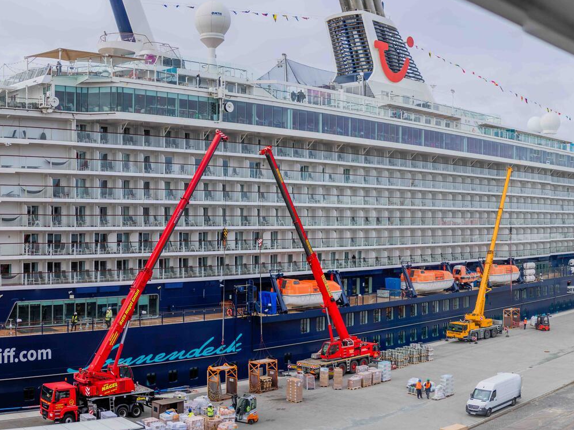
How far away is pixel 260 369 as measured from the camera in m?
21.1

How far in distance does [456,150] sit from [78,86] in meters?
18.9

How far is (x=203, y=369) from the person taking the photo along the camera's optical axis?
20015 millimetres

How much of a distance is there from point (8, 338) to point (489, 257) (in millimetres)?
20102

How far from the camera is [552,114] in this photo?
4409cm

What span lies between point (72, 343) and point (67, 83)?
788 centimetres

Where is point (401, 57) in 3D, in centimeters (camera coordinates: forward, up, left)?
(3388, 808, -590)

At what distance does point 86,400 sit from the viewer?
16.1 metres

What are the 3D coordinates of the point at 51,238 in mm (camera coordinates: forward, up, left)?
(19359, -690, 6664)

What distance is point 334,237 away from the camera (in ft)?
87.0

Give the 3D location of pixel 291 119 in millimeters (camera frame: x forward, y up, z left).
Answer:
(24993, 3576, -183)

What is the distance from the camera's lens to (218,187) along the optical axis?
2314 cm

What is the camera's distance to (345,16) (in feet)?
112

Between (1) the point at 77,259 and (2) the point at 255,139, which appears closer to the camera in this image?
(1) the point at 77,259

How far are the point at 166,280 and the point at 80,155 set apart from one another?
453 cm

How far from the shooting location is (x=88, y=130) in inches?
810

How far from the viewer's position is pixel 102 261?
2022cm

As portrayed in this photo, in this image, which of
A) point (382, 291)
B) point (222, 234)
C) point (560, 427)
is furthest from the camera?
point (382, 291)

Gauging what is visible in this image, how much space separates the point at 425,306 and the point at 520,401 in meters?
10.4

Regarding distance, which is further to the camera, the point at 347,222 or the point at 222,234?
the point at 347,222

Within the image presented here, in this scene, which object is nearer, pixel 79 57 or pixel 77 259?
pixel 77 259

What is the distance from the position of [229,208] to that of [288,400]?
743cm

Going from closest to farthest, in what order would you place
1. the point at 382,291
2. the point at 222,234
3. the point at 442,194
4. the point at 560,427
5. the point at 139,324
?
the point at 560,427 < the point at 139,324 < the point at 222,234 < the point at 382,291 < the point at 442,194
